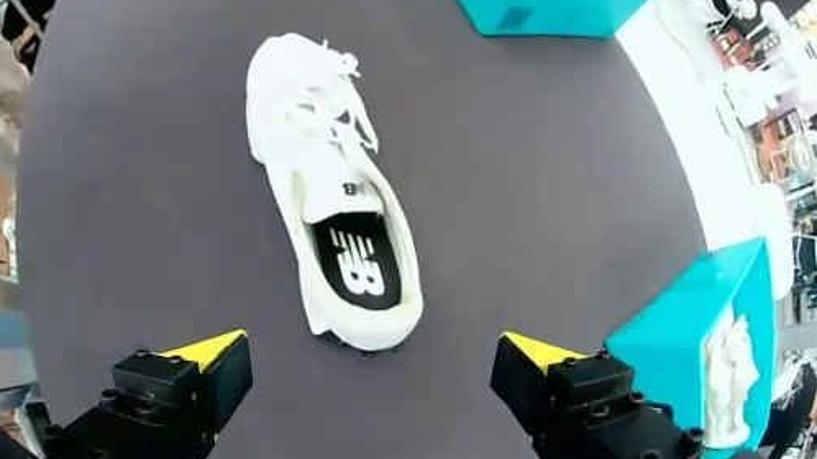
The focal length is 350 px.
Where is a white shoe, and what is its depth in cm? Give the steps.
Pixel: (309, 125)
Opposite edges: (280, 209), (383, 176)
Size in pixels = √((383 − 280)² + (209 − 176)²) = 108 px
Actual size ≈ 7.2 cm
Depth = focal length × actual size / size in pixels = 350 × 7.2 / 108 = 23.3 cm
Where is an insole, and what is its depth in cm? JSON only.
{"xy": [356, 253], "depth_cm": 26.7}
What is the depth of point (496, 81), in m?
0.379
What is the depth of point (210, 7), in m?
0.351
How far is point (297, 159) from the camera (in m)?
0.230
